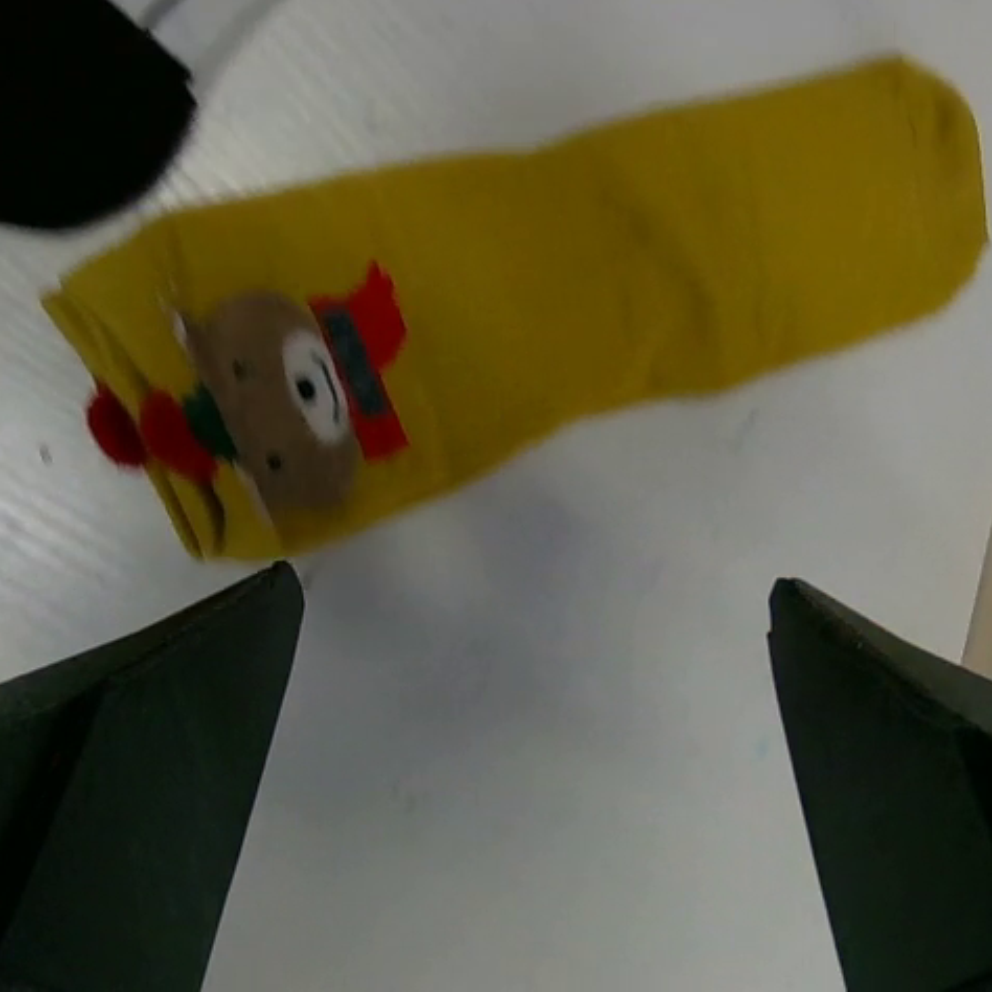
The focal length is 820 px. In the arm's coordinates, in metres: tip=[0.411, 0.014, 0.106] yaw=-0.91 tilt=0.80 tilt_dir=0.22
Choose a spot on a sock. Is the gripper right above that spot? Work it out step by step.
Sock: at (319, 354)
Going straight down, the gripper lands at: (420, 508)
Error right in the image ≈ -0.027 m
Error up in the image ≈ 0.042 m
Image right, in the arm's axes = (cos(yaw), sin(yaw)) = (cos(-0.91), sin(-0.91)) = (0.614, -0.790)
Image up, in the arm's axes = (-sin(yaw), cos(yaw)) = (0.790, 0.614)
Move = error right × image right + error up × image up = -0.027 × (0.614, -0.790) + 0.042 × (0.790, 0.614) = (0.017, 0.047) m
Target = tip + move = (0.411, 0.014) + (0.017, 0.047) = (0.428, 0.061) m
Length of the move = √(0.017² + 0.047²) = 0.050 m
Lined up (within 0.02 m)? 0.050 ≥ 0.02, so no
